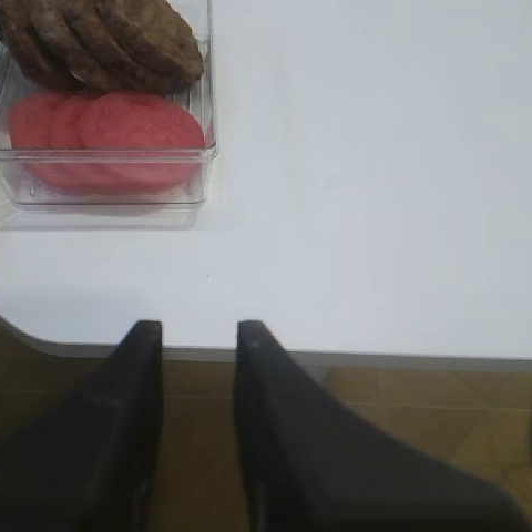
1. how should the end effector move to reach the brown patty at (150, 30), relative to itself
3.2 cm to the left; 7.0 cm up; 28.4 cm forward
